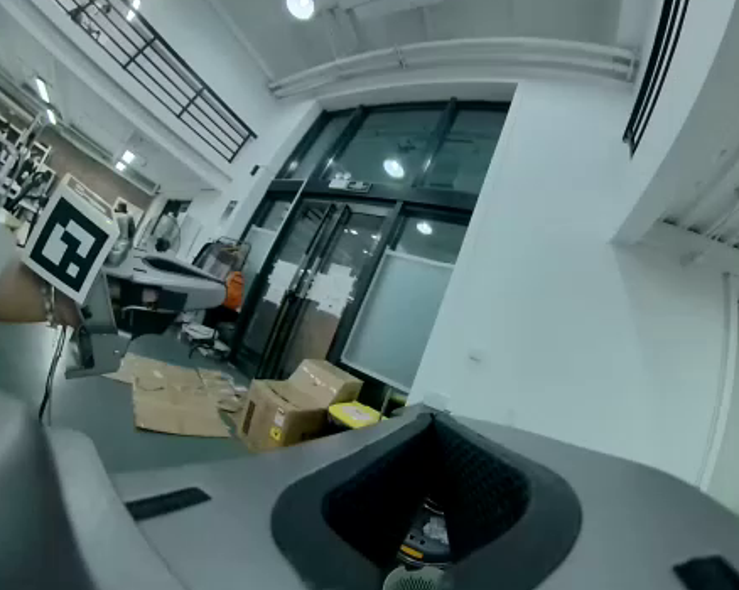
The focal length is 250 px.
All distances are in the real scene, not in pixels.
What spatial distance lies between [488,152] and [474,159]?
0.19 m

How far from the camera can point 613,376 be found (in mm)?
1162

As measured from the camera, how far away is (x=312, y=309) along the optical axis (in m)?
2.89

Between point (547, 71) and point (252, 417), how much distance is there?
473.4 centimetres

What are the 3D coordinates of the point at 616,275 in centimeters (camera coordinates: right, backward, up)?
(179.0, -131.0, 14.7)

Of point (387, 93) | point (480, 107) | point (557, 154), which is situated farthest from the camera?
point (387, 93)

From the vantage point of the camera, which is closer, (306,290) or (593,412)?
(593,412)

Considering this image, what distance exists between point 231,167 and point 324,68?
89.39 inches

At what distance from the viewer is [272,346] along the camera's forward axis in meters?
2.94

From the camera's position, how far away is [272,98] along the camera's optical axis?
13.946 ft

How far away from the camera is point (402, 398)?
211.1 cm

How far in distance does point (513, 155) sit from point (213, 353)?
403.9cm

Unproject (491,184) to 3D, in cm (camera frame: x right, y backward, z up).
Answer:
(106.7, -201.3, 102.3)

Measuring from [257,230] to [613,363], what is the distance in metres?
4.53

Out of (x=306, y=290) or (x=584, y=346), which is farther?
(x=306, y=290)

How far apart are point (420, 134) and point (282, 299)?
2.78 meters

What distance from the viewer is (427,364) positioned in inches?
71.99

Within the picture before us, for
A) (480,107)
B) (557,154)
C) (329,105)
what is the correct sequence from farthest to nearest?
1. (329,105)
2. (480,107)
3. (557,154)

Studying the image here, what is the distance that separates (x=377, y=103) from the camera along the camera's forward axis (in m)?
3.62

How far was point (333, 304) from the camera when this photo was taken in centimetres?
277.6

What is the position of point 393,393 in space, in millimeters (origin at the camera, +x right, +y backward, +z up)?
(190, -2165, -867)

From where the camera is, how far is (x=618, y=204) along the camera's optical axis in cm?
126.9

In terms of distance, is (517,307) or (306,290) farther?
(306,290)
